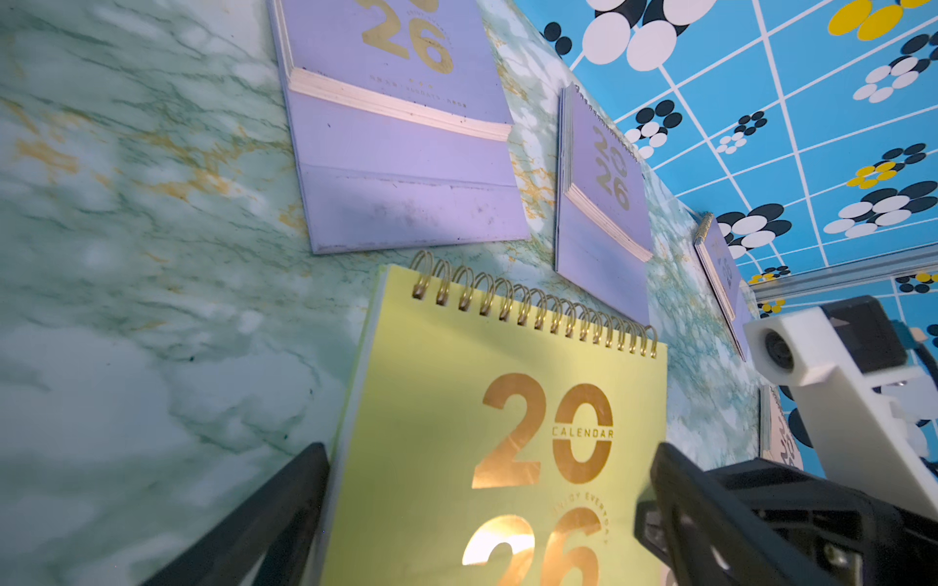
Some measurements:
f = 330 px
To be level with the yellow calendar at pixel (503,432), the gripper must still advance 2.3 centimetres.
